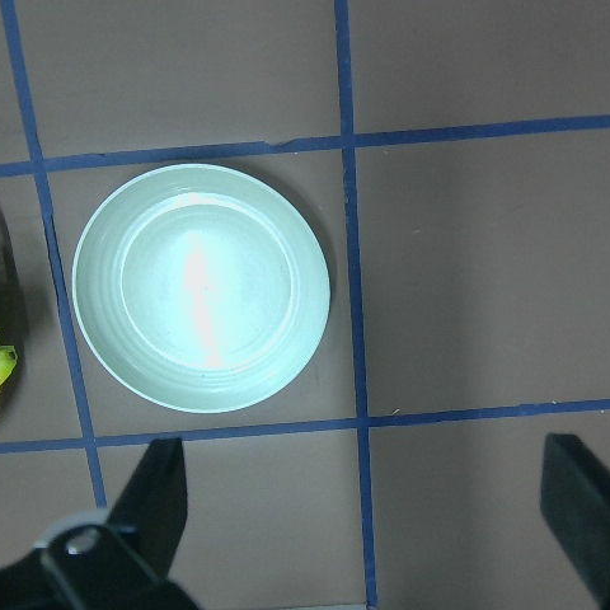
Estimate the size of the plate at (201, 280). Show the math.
Actual size ≈ 19.6 cm
Edge pixels: (73, 288), (328, 288)
Apparent size = 328 - 73 = 255 px
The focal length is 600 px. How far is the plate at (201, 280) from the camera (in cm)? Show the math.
Depth = focal length · actual size / apparent size = 600 · 19.6 / 255 = 46.1 cm
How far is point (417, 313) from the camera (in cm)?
49.1
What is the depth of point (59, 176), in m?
0.457
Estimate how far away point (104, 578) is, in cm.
8.7
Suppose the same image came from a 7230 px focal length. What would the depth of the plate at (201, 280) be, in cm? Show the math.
Depth = focal length · actual size / apparent size = 7230 · 19.6 / 255 = 555.7 cm
